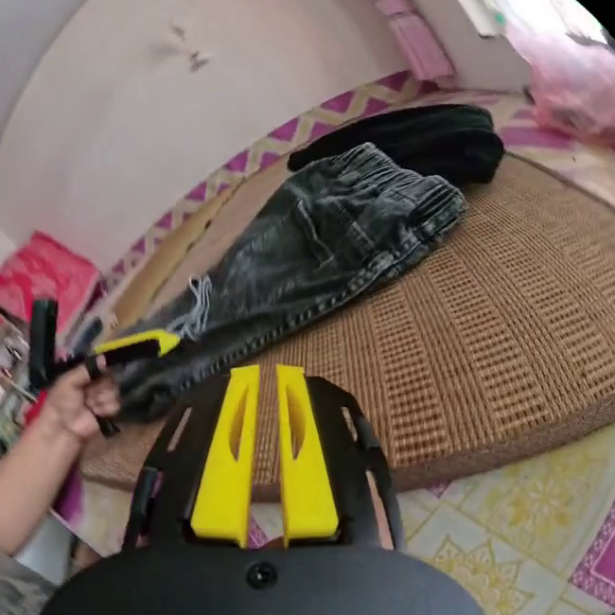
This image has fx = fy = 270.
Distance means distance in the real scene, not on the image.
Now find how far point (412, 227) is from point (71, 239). ~11.3 feet
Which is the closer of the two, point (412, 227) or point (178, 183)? point (412, 227)
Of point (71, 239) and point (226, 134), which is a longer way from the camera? point (71, 239)
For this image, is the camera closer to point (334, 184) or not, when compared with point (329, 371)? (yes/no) no
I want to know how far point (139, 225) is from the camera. ~7.6 feet
